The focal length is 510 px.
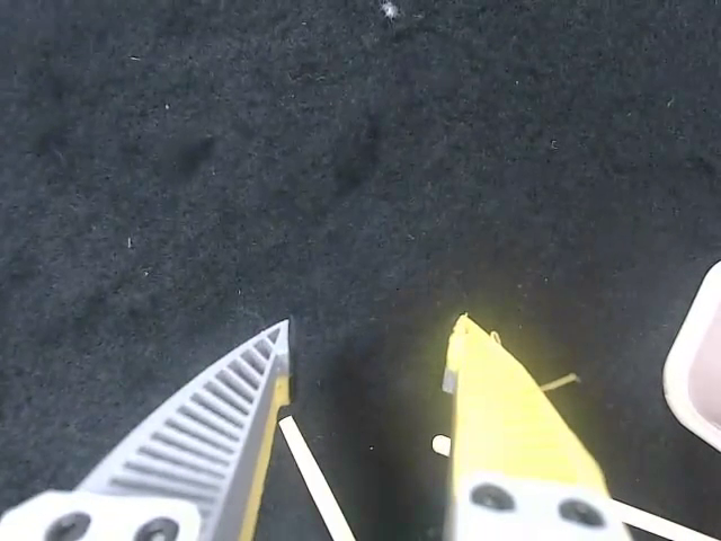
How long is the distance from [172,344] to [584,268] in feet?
0.47

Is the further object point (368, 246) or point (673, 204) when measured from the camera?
point (673, 204)

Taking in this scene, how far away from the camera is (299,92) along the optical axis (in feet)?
0.59

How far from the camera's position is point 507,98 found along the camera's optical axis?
0.19 m

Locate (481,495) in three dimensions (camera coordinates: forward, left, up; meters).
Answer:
(0.078, -0.020, -0.035)

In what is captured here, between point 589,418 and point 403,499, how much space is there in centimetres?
6.9

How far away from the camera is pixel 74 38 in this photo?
0.17 m

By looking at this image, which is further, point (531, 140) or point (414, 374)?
point (531, 140)

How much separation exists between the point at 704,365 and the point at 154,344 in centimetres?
18.5

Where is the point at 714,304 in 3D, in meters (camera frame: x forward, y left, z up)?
(0.185, -0.133, -0.015)

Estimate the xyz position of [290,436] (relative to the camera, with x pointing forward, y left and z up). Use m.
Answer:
(0.159, 0.018, -0.054)

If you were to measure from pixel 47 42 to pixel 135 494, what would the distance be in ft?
0.52

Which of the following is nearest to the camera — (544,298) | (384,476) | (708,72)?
(384,476)

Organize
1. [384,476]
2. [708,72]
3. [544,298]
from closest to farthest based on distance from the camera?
[384,476] → [544,298] → [708,72]

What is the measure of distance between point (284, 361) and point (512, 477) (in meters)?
0.06

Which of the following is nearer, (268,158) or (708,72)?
(268,158)

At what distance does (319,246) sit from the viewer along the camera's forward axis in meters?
0.17

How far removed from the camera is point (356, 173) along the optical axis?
179 mm

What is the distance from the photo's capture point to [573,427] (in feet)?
0.57

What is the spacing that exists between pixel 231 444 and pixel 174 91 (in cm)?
13.0

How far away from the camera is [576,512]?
75 mm

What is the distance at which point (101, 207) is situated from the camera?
164 mm

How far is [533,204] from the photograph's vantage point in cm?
18.7
